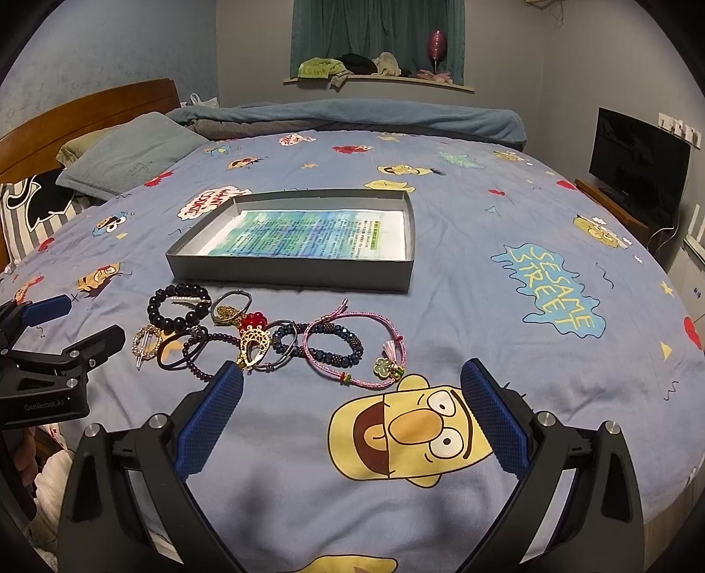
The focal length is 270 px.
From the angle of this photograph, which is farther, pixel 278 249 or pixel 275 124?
pixel 275 124

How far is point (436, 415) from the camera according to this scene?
165mm

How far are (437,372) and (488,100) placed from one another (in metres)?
2.53

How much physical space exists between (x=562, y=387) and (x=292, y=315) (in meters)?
0.25

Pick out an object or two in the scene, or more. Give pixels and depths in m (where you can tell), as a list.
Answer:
- shallow grey box [399, 275]: 0.248 m
- wooden headboard [88, 114]
- dark TV [639, 163]
- dark blue bead bracelet [349, 359]
- pink cord bracelet [375, 383]
- folded blanket [353, 114]: 1.046 m

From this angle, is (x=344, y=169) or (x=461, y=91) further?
(x=461, y=91)

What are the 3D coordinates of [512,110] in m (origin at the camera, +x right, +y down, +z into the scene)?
(1.443, -1.570, 1.676)

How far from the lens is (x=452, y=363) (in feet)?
0.64

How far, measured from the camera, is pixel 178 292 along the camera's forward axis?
0.925 feet

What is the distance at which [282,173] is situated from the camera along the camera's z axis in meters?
0.61

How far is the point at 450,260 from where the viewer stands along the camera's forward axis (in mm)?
299

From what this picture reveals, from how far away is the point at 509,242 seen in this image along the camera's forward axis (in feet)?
1.09

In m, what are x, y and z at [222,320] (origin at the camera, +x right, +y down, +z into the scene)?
(-0.122, 0.031, 0.240)

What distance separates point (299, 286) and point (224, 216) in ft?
0.78

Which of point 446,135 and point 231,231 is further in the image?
point 446,135

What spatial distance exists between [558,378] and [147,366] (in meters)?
0.38

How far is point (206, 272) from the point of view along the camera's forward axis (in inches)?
11.11

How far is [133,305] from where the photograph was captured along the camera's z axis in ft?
0.85
